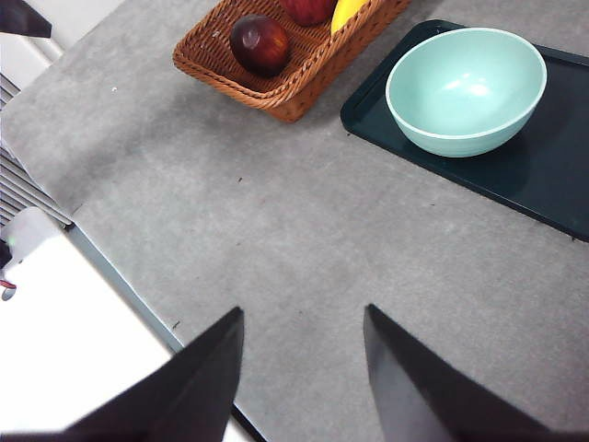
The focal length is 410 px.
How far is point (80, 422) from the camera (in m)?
0.070
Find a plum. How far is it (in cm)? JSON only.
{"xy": [260, 44], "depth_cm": 45.2}
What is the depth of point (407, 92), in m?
0.373
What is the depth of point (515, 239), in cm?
31.8
